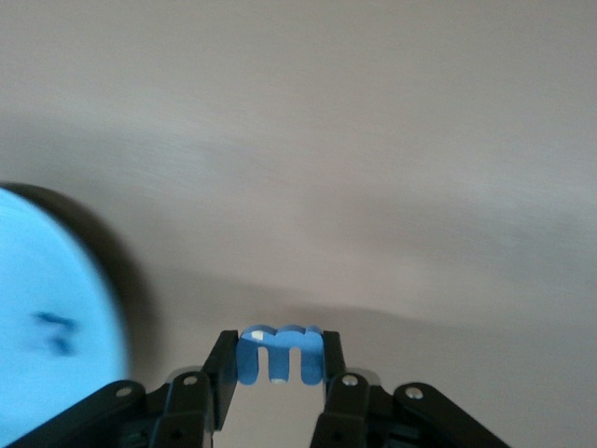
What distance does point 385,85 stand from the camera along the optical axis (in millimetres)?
189

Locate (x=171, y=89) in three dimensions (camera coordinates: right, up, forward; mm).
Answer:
(-73, 78, 201)

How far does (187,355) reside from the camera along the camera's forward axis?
0.217 m

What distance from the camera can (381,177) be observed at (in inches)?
7.64

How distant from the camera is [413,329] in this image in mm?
202

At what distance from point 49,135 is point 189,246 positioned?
106 millimetres

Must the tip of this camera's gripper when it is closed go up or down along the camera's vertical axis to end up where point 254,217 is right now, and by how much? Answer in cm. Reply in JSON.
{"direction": "up", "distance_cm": 6.8}

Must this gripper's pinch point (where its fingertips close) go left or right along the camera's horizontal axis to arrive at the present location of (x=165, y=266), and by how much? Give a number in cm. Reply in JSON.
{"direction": "left", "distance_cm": 7.0}

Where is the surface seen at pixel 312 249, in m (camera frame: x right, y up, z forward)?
(0.006, -0.012, 0.203)

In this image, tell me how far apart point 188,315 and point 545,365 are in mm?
203

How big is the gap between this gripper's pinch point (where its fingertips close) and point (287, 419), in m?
0.074

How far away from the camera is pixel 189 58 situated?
0.198 metres

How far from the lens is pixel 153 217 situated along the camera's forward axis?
21.0 centimetres

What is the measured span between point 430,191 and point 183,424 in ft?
0.518

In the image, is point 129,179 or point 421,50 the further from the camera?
point 129,179

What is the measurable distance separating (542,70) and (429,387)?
0.549 feet

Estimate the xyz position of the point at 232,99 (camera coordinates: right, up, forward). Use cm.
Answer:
(-3.8, 7.1, 19.8)

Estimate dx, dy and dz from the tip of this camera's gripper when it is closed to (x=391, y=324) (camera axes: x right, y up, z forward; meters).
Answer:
(0.061, 0.008, 0.038)

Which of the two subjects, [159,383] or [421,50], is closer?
[421,50]

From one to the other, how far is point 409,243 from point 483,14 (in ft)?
0.397

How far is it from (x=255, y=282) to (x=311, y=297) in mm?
33

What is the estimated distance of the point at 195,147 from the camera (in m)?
0.203

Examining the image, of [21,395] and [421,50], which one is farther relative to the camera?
[21,395]

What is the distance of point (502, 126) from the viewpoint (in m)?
0.185

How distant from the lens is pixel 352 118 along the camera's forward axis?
0.631ft
